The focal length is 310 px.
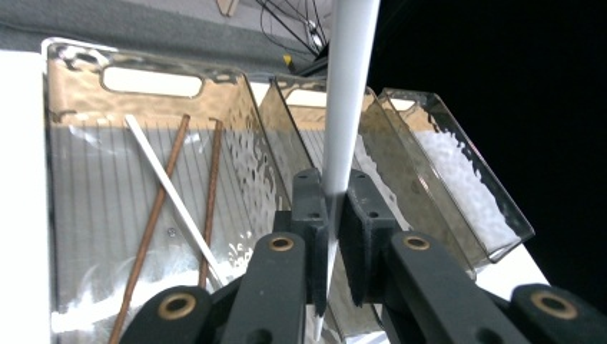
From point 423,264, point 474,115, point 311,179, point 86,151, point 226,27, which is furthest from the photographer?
point 226,27

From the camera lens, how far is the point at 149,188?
0.273m

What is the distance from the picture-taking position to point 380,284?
80 mm

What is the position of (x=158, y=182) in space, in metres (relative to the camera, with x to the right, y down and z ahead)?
(-0.131, 0.009, 0.280)

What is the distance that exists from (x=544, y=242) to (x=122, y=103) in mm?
1263

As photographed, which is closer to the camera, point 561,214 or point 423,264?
point 423,264

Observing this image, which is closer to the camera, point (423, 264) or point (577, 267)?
point (423, 264)

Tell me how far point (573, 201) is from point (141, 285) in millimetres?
1223

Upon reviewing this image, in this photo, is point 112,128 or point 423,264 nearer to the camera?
point 423,264

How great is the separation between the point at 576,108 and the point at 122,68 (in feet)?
4.005

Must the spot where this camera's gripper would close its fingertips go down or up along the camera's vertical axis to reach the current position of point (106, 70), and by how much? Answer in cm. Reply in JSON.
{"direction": "up", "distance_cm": 9.2}

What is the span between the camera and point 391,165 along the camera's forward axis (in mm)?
394

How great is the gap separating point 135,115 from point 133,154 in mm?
44

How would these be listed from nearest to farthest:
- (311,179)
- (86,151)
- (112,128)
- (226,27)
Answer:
(311,179), (86,151), (112,128), (226,27)

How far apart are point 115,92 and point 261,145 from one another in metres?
0.138

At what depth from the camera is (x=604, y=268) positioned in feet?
3.056

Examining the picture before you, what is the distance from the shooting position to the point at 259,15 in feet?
5.933

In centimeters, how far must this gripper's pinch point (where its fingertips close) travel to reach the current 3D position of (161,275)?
19.1

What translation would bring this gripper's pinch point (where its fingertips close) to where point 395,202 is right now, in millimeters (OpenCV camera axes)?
(107, 31, 278)

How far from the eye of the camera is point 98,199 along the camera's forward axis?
24.8 cm

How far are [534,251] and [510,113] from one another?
48.2cm

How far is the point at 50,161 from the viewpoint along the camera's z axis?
17.6cm

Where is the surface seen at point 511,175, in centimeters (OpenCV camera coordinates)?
(74.0, 1.1, 109.3)

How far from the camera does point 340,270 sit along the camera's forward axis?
26.2 cm

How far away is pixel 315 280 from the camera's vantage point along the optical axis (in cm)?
8.0

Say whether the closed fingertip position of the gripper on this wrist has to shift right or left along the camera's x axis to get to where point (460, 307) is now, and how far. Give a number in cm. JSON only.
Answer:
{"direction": "right", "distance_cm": 1.7}

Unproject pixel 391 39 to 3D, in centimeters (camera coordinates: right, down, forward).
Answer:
(41.0, -61.7, 143.5)
